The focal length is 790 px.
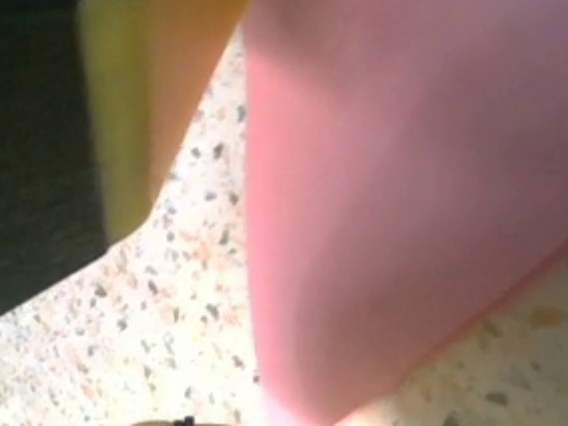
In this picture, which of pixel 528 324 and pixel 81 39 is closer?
pixel 81 39

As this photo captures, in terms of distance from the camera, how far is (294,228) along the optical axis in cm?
10.3

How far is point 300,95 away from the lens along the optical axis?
3.69 inches

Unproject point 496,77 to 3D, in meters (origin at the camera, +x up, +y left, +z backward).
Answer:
(0.012, -0.019, -0.075)

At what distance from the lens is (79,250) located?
0.076 metres

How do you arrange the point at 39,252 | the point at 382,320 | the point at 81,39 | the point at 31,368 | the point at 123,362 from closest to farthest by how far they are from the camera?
the point at 81,39 < the point at 39,252 < the point at 382,320 < the point at 123,362 < the point at 31,368

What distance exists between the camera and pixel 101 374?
163 mm

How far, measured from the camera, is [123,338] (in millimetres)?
150

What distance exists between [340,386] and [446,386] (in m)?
0.018

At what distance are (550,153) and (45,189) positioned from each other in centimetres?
4.5

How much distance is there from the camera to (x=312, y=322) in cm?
10.6

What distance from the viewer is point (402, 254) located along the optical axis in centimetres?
9.0

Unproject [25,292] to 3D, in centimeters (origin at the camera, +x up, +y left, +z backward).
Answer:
(-0.8, 2.6, -7.8)

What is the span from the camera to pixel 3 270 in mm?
72

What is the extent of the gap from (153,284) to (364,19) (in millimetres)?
68

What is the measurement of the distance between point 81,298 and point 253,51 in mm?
82

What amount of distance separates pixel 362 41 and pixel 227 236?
4.0 cm

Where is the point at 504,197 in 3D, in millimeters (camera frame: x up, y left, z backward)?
(2, -21, -78)

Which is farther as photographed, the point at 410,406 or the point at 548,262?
the point at 410,406

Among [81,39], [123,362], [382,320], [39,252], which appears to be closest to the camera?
[81,39]

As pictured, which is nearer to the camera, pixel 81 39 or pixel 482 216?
pixel 81 39

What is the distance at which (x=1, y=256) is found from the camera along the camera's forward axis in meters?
0.070

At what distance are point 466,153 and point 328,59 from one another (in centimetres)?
1.9
